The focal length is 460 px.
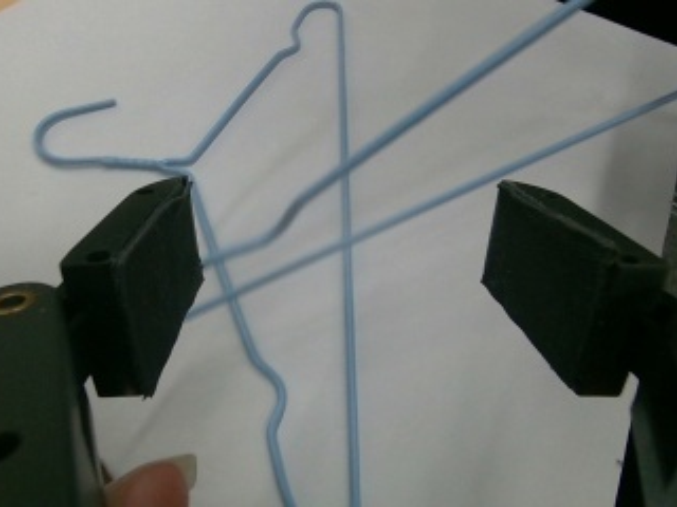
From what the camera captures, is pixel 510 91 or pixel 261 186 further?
pixel 510 91

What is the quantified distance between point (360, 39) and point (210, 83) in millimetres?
135

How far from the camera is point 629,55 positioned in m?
0.414

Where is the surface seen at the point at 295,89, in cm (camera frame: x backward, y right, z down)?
(-34.0, -3.3, -12.2)

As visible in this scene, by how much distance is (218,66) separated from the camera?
340 mm

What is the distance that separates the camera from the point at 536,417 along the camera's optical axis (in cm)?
24.1

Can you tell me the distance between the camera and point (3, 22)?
331 mm

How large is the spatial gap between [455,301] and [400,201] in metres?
0.074

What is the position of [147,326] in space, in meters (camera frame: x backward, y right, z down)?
(-0.084, -0.036, 0.014)

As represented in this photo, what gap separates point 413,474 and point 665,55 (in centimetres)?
43.0

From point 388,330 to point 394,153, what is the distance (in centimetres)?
13.3

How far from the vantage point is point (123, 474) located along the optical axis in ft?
0.642

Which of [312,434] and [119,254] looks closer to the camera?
[119,254]

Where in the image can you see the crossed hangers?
(345, 254)

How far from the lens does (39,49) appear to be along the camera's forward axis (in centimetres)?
32.2

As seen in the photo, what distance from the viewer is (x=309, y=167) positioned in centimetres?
30.4

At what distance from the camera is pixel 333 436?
22.0 centimetres

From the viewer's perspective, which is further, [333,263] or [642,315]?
[333,263]
